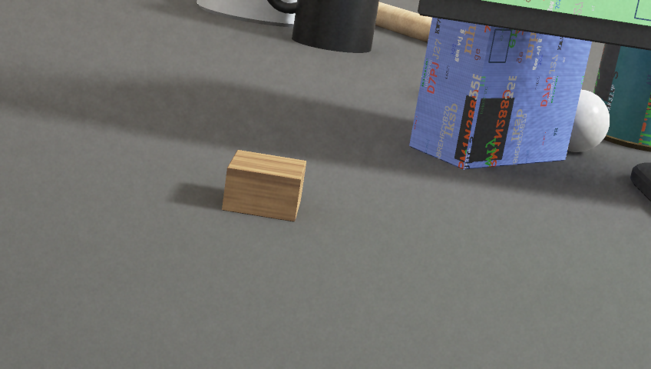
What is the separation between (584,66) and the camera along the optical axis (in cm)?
60.0

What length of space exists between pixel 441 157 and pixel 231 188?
178 millimetres

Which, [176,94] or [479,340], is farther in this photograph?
[176,94]

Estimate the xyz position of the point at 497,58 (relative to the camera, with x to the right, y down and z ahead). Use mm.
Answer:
(94, -69, 549)

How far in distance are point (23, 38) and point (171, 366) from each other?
1.637 ft

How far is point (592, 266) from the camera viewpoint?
0.437 meters

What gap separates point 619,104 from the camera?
679 mm

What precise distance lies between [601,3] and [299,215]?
186 millimetres

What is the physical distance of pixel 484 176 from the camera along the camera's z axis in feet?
1.821

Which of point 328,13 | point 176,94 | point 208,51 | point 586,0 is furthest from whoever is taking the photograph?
point 328,13

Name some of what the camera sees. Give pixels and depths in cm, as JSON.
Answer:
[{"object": "block", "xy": [264, 185], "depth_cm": 43.0}]

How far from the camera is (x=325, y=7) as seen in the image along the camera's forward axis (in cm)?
87.7

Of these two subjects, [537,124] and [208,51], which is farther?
[208,51]

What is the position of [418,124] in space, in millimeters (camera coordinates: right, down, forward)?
(54, -35, 586)

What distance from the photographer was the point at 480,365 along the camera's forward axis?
1.072 ft

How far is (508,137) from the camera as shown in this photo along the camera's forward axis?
1.892 feet

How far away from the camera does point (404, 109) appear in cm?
69.3

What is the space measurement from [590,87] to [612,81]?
230mm
